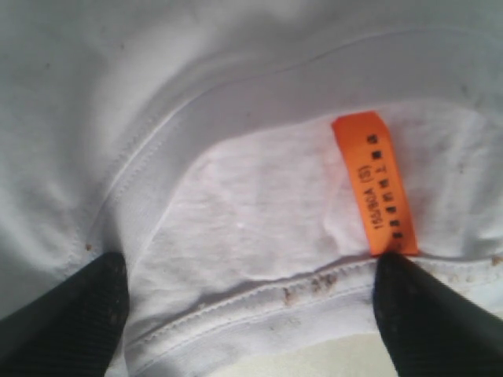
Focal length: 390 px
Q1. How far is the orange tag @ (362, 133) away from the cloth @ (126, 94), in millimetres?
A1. 64

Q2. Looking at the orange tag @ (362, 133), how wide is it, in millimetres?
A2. 13

